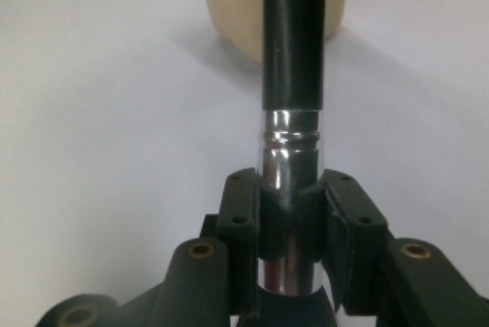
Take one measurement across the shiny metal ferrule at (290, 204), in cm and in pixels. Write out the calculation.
Real size ~ 4.4 cm
Endpoints: (290, 110), (290, 295)
Size in pixels = 295 - 110 = 185 px
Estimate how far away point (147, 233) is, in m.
0.189
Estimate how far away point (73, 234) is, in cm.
19.4
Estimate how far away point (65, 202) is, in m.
0.206
